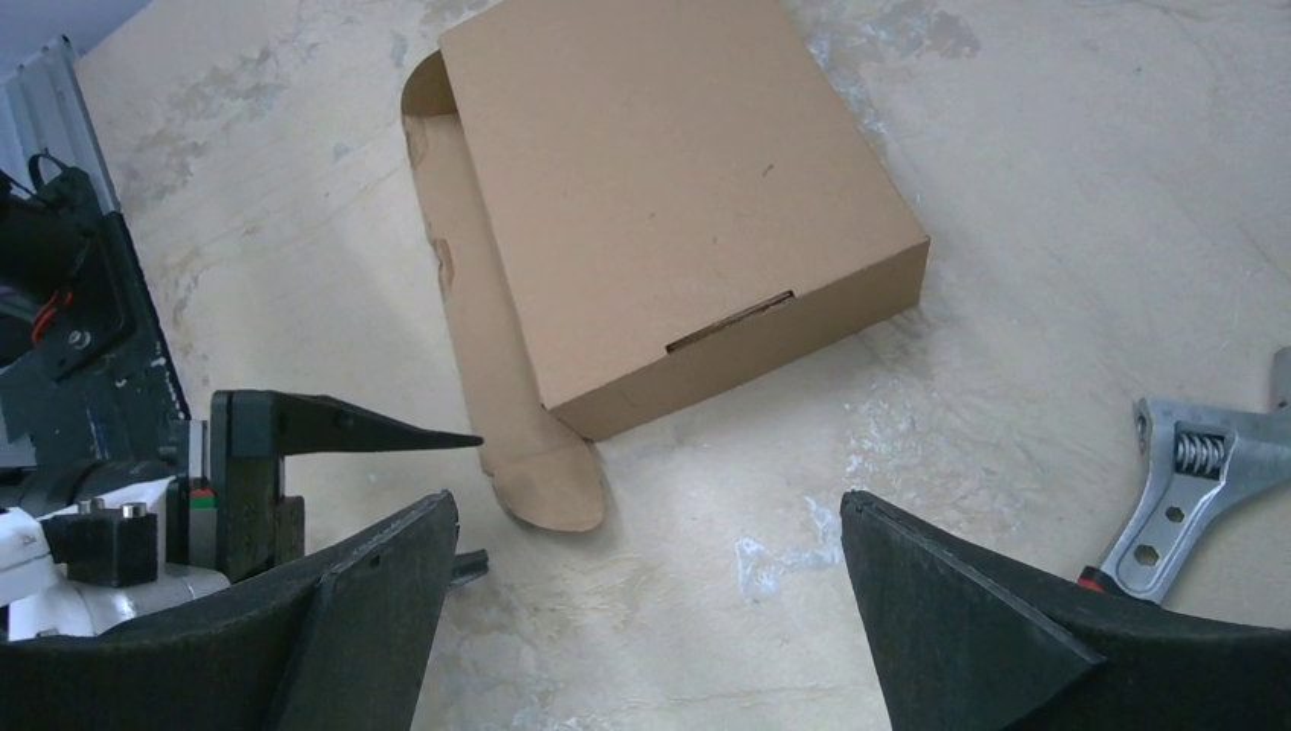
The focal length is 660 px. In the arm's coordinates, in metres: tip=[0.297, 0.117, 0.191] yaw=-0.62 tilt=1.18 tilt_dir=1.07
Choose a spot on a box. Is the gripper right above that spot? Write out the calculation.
Box: pixel (666, 183)
Spot straight below the gripper: (751, 556)
Gap right in the picture: about -0.025 m
Gap up in the picture: about 0.170 m
Picture right, in the arm's axes = (cos(yaw), sin(yaw)) = (cos(-0.62), sin(-0.62)) = (0.814, -0.581)
Picture up, in the arm's axes = (-sin(yaw), cos(yaw)) = (0.581, 0.814)
Move = gap right * picture right + gap up * picture up = -0.025 * (0.814, -0.581) + 0.170 * (0.581, 0.814) = (0.078, 0.153) m
Goal = tip + move = (0.297, 0.117) + (0.078, 0.153) = (0.375, 0.270) m
Length of the move = sqrt(0.078^2 + 0.153^2) = 0.172 m
Lined up (within 0.02 m)? 0.172 >= 0.02, so no
